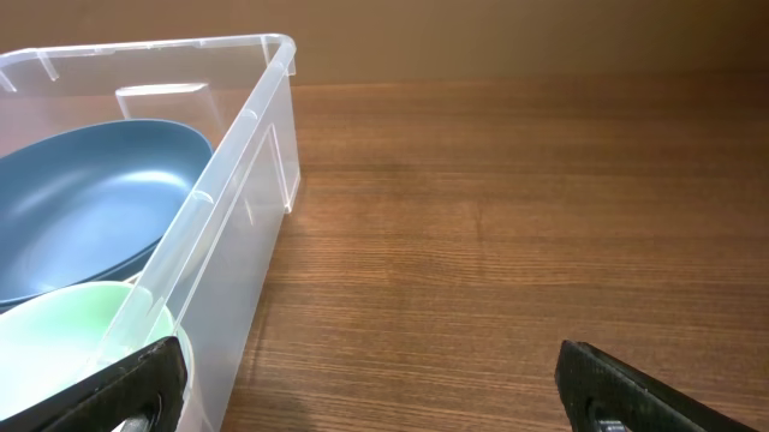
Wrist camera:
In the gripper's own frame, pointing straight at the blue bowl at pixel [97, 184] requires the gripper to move down.
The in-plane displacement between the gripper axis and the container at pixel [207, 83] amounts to 17 cm to the left and 3 cm up.
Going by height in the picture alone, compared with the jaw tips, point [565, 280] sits higher.
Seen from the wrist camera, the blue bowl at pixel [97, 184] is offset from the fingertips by 27 cm to the left.
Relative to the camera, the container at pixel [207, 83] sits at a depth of 38 cm.
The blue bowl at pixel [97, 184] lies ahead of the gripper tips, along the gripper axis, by 27 cm.
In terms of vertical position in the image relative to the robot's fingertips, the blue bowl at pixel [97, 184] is further up.
